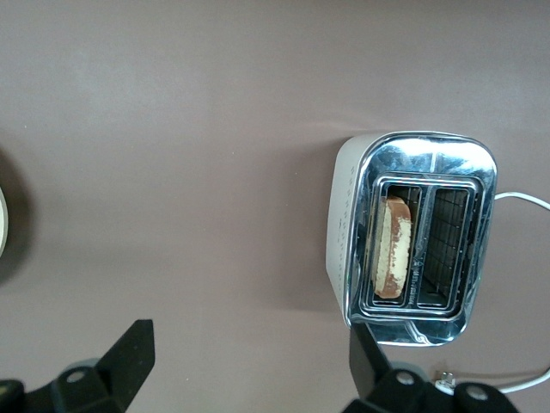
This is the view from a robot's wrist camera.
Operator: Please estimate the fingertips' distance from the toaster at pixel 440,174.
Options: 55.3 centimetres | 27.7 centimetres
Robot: 27.7 centimetres
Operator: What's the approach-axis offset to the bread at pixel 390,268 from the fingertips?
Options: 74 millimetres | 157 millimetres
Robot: 157 millimetres
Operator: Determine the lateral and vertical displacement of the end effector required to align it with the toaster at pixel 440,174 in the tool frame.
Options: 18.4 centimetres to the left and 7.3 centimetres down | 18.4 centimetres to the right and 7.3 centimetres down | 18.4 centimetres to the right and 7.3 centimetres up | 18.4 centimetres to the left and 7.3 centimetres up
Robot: 18.4 centimetres to the right and 7.3 centimetres up
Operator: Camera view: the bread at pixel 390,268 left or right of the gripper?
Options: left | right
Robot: right
